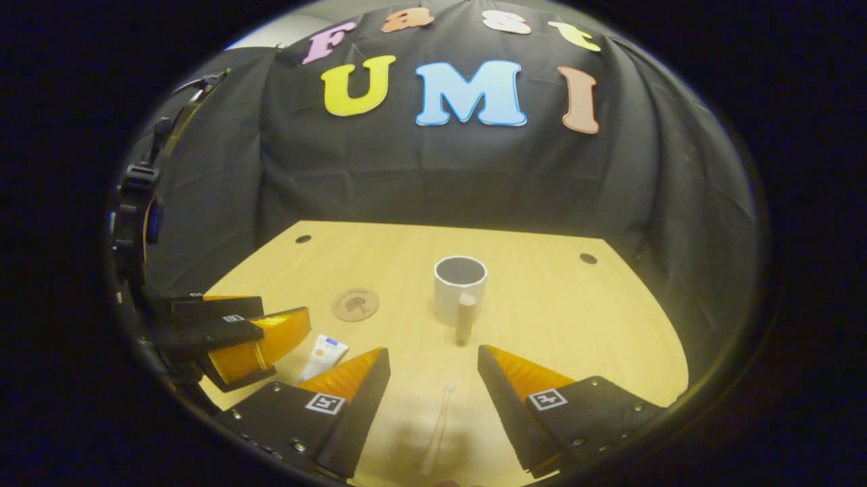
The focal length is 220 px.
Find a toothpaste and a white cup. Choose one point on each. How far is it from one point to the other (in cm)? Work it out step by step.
Toothpaste: at (326, 354), depth ≈ 25.7 cm
White cup: at (458, 271), depth ≈ 35.8 cm
Gap across the image ≈ 24.0 cm
Depth gap = 35.8 - 25.7 = 10.1 cm
Total distance = √(gap across the image² + depth gap²) = √(24.0² + 10.1²) = 26.0 cm
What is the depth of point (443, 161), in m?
0.766
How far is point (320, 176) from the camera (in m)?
0.867
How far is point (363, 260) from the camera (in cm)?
49.8
